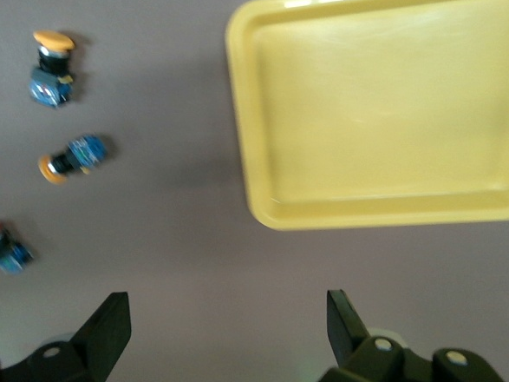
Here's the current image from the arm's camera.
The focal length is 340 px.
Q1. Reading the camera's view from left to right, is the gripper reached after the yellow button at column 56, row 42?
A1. yes

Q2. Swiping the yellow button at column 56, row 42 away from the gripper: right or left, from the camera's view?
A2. left

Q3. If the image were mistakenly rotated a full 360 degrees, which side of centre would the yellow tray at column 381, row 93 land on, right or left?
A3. right

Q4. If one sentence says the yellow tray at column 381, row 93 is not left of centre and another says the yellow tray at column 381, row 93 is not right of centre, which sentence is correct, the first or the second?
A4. the first

